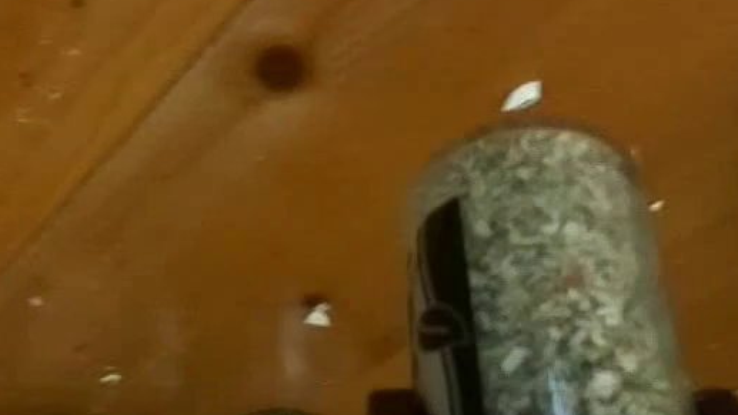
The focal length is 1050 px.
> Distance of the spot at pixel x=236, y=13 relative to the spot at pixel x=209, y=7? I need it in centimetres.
0.8 cm
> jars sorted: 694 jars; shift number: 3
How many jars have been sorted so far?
694 jars have been sorted.
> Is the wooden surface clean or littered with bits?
It's littered with small pale bits.
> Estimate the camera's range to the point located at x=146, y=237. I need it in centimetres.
38.1 cm
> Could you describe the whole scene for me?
A slightly blurry view looks down on an orange-brown wooden surface with dark knots and a seam between boards. A see-through container of coarse, pale greenish-grey bits, with a black label, takes up the lower right. Small white fragments are scattered across the wood, and dark parts that may belong to a gripper show along the bottom edge.
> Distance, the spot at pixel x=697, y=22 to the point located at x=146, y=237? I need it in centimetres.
20.0 cm
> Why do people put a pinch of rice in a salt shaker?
The rice soaks up moisture, which helps keep the salt from clumping.
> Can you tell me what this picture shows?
It shows a clear container filled with pale greenish-grey flakes or granules, with a black label on its side, above a wooden surface scattered with small white bits.
